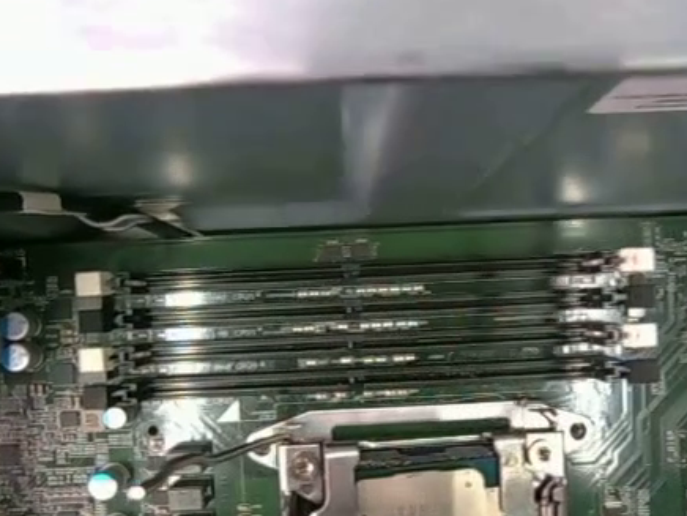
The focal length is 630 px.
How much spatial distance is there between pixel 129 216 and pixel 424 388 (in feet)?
0.31

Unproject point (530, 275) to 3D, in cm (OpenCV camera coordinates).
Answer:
(5.5, 0.5, 18.4)

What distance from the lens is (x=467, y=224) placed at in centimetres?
18.3

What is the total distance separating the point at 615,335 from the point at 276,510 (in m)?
0.11

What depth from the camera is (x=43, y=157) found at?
0.11 m

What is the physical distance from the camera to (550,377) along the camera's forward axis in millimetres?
182

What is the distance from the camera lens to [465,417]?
0.18m

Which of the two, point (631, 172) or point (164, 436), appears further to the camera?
point (164, 436)

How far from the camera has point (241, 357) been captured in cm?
18.4

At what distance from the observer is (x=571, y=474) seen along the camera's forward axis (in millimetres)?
182

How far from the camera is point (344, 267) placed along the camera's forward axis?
18.5 centimetres

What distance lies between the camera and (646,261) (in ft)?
0.55

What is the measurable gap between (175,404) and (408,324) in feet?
0.24

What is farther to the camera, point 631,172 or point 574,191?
point 574,191

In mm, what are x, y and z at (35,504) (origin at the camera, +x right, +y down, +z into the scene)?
(-92, 74, 183)

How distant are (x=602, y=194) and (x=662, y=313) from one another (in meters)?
0.06

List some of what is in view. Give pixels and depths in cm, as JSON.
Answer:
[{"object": "square metal-framed socket", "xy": [308, 512], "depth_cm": 17.8}, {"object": "cpu", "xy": [460, 512], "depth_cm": 17.4}]
